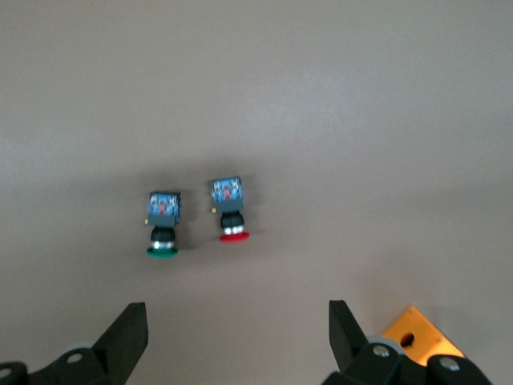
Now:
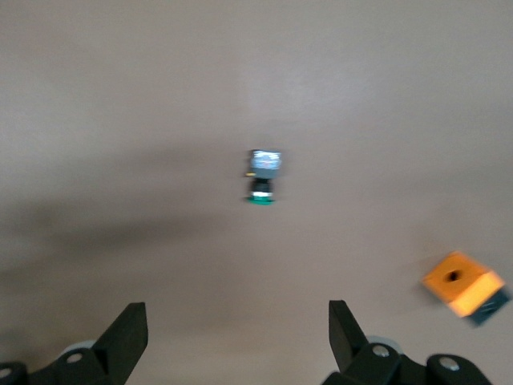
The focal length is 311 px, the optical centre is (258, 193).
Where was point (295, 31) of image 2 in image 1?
[190, 53]
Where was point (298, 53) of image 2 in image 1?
[196, 78]
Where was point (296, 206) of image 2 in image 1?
[211, 256]
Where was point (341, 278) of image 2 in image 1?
[273, 340]
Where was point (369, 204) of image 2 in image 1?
[299, 252]
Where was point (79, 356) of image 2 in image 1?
on the gripper
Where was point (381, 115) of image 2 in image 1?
[304, 145]
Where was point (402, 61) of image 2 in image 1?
[324, 81]
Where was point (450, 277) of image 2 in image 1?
[405, 341]
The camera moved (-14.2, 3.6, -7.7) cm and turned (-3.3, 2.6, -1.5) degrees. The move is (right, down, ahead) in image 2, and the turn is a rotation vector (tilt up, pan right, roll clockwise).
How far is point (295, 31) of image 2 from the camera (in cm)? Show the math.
Match in image 1: (190, 53)
Lens distortion: small
Corrected for the turn = (190, 53) rotated by (3.3, -2.6, 1.5) degrees = (177, 27)
Parallax in x = 177 − 295 = -118 px
Pixels from centre = 177 − 258 = -81 px
Depth = (focal length × move right − pixels from centre × move ahead) / parallax = (311 × (-14.2) − (-81) × (-7.7)) / (-118) = (-4416.2 − 623.7) / (-118) = -5039.9 / (-118) = 42.7 cm
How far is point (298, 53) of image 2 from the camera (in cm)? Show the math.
Match in image 1: (196, 78)
Lens distortion: small
Corrected for the turn = (196, 78) rotated by (3.3, -2.6, 1.5) degrees = (183, 54)
Parallax in x = 183 − 298 = -115 px
Pixels from centre = 183 − 258 = -75 px
Depth = (focal length × move right − pixels from centre × move ahead) / parallax = (311 × (-14.2) − (-75) × (-7.7)) / (-115) = (-4416.2 − 577.5) / (-115) = -4993.7 / (-115) = 43.4 cm
